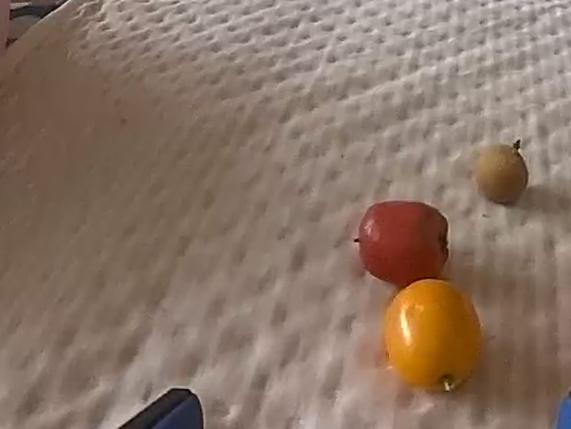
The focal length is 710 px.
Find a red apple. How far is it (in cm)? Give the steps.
Position in the image: (402, 238)
Endpoints: (357, 243), (447, 243)
Span in pixels = 447 - 357 = 90 px
Physical span ≈ 3.4 cm
Distance = focal length × physical span / span in pixels = 710 × 3.4 / 90 = 26.8 cm
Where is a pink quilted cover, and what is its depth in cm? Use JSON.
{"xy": [134, 217], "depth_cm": 30.0}
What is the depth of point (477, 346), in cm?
23.1
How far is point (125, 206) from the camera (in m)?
0.306
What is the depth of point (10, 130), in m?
0.353
